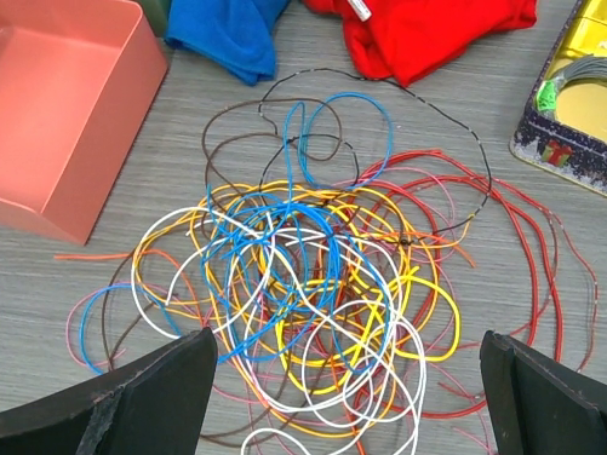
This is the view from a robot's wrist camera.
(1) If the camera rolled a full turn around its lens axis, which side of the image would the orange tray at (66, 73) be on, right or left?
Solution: left
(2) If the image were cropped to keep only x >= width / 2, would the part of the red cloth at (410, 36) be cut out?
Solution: no
